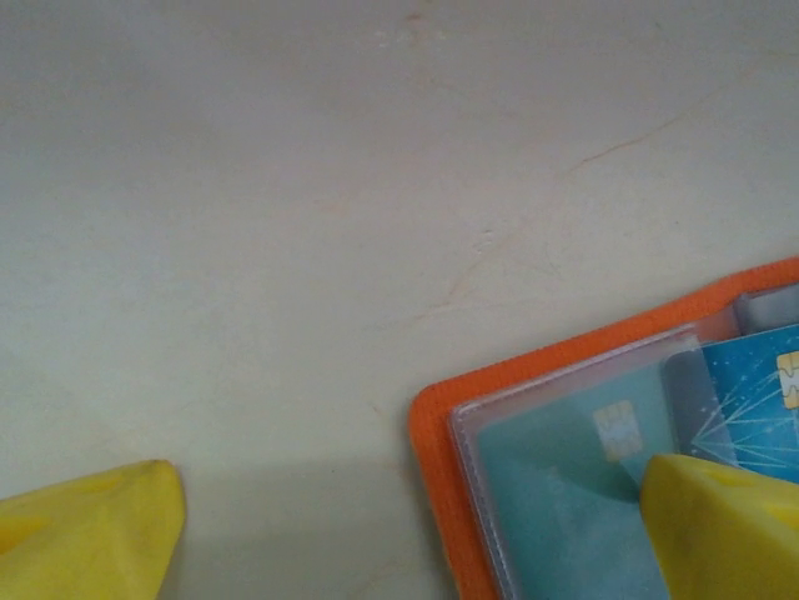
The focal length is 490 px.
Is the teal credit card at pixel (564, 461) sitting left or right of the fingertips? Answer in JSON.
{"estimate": "right"}

